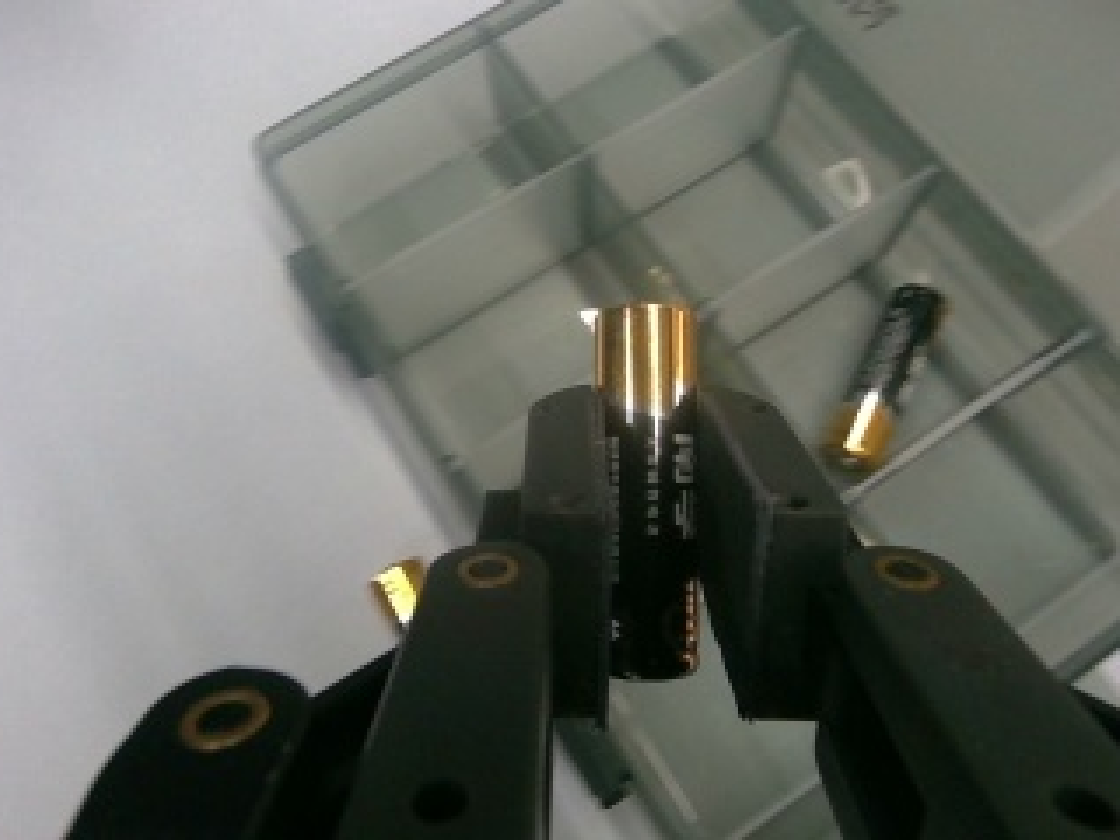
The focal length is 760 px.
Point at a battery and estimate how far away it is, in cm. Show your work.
Position in the image: (642, 330)
Opposite edges: (644, 305), (650, 676)
Size in pixels = √((650 - 644)² + (676 - 305)²) = 371 px
Real size ≈ 5.2 cm
Distance = focal length · real size / size in pixels = 760 · 5.2 / 371 = 10.7 cm
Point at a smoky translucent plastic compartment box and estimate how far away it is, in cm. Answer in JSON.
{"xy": [761, 159], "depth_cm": 21.7}
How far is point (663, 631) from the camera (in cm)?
9.9
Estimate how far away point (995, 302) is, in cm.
20.0
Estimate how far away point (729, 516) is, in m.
0.087
